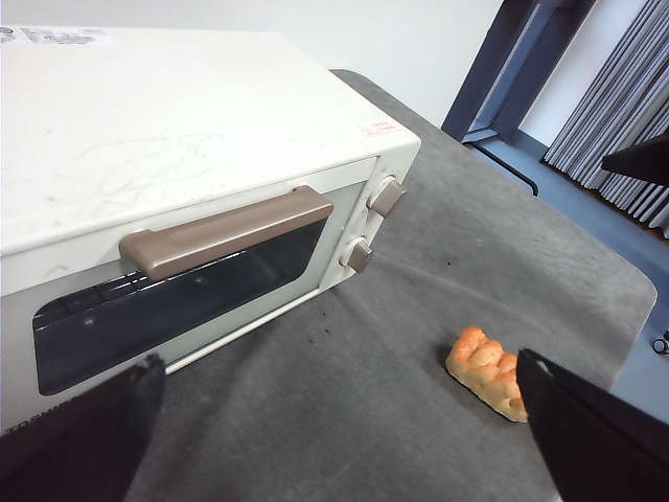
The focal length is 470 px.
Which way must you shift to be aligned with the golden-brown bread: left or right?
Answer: right
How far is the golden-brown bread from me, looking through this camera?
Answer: 18.7 inches
